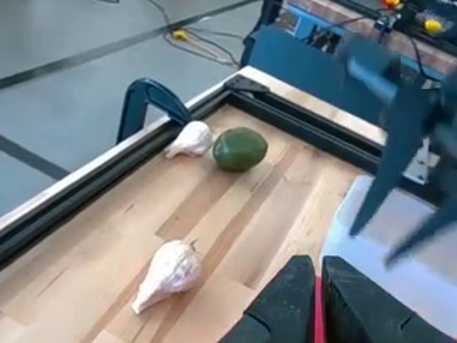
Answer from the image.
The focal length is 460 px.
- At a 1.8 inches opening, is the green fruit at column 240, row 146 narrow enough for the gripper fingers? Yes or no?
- No.
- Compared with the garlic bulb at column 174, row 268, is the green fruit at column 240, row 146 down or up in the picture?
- Up.
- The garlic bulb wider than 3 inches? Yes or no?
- No.
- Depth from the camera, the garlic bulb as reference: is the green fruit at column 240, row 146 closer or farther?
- Farther.
